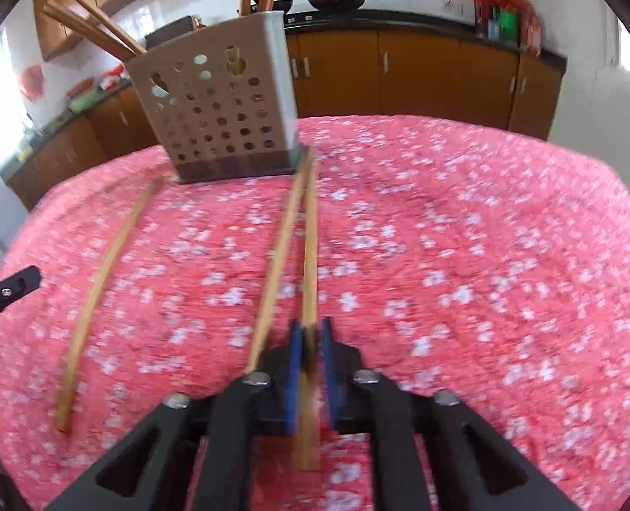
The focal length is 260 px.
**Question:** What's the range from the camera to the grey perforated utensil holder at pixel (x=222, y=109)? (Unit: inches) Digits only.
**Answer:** 7.0

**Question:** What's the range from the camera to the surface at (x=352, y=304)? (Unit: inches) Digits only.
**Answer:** 5.4

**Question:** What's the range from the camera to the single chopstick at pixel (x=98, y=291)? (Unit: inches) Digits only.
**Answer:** 6.1

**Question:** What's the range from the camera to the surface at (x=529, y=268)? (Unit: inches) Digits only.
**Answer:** 5.3

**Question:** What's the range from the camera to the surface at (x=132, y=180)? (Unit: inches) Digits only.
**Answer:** 10.6

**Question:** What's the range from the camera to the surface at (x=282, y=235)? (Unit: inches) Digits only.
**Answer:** 6.7

